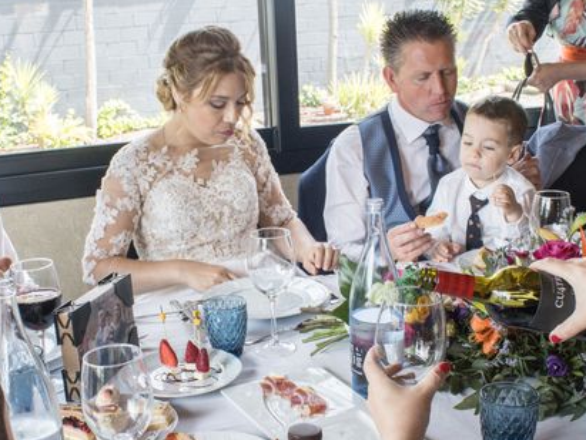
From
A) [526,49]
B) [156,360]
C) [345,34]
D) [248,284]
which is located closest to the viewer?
[156,360]

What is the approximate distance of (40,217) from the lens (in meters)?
3.39

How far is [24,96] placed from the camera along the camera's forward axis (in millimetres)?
3402

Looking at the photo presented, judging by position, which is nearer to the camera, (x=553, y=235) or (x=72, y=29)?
(x=553, y=235)

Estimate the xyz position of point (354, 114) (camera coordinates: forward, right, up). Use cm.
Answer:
(403, 30, 52)

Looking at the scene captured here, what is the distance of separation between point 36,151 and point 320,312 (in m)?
2.03

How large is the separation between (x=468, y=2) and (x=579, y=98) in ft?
3.35

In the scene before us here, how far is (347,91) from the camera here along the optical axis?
13.1 ft

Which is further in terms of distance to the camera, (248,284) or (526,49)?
(526,49)

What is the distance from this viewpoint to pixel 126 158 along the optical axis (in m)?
2.57

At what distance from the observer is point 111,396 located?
1.08 m

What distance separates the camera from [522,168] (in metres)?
2.79

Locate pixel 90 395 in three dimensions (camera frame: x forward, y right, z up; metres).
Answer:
(1.08, -0.28, -0.24)

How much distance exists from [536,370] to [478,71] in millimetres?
3071

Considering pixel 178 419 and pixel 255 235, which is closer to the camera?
pixel 178 419

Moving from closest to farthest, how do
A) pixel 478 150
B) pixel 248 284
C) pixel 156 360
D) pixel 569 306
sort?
1. pixel 569 306
2. pixel 156 360
3. pixel 248 284
4. pixel 478 150

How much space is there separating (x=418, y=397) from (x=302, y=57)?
301 centimetres

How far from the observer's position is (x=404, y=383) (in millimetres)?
1119

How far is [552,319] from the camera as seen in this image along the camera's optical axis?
1297 mm

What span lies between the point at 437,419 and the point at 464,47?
10.5 feet

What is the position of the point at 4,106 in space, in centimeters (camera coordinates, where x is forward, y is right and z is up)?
(338, -121, 48)

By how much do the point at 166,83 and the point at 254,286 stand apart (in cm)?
110

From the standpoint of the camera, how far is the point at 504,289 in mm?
1421
